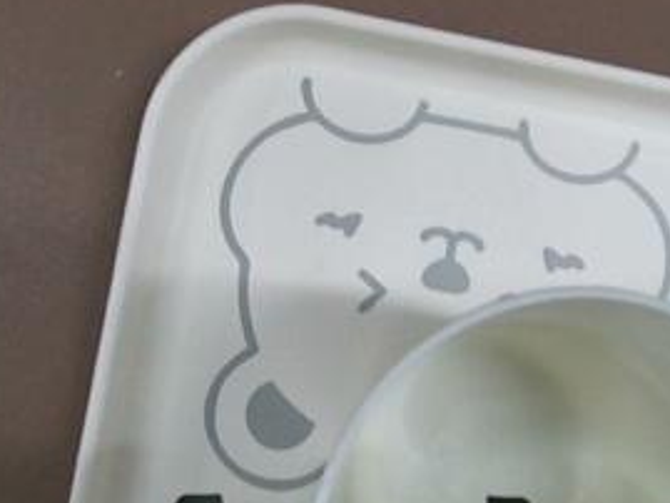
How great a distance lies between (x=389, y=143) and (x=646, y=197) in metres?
0.060

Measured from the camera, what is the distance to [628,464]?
0.198 metres

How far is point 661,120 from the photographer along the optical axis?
0.216m

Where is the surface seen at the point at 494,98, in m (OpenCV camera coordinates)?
(0.036, -0.035, 0.215)

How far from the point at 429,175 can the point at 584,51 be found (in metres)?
0.048

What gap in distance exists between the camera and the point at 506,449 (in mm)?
208

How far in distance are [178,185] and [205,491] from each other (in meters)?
0.066

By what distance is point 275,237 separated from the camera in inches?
8.41

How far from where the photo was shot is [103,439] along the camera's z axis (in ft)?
0.682

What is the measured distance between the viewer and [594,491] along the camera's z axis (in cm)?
20.4

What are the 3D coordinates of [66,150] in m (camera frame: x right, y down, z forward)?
(-0.059, -0.022, 0.217)

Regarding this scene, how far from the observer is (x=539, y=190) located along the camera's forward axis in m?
0.215

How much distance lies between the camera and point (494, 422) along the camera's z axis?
208mm

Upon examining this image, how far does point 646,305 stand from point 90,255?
120 mm

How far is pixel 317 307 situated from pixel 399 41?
0.061 m

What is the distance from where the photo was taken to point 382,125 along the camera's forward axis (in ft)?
0.704

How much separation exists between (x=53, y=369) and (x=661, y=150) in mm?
144

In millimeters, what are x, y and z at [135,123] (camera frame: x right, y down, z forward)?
(-44, -29, 218)
